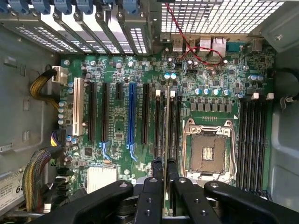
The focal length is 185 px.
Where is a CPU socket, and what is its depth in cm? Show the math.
Pixel: (207, 151)
Opposite edges: (181, 152), (234, 152)
Apparent span = 234 - 181 = 53 px
Physical span ≈ 7.7 cm
Distance from the camera = focal length * physical span / apparent span = 185 * 7.7 / 53 = 26.9 cm
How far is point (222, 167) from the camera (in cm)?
27.0
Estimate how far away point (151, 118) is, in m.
0.276
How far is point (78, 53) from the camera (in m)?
0.279
